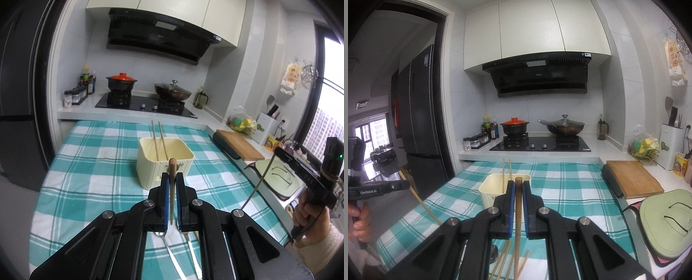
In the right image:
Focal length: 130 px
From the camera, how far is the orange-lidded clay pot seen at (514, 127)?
104.3 cm
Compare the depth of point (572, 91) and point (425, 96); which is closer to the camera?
point (425, 96)
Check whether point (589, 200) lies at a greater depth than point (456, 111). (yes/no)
no
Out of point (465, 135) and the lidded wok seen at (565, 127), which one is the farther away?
point (465, 135)
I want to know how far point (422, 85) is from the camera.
84.6 cm
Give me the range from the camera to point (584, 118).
115.9 cm
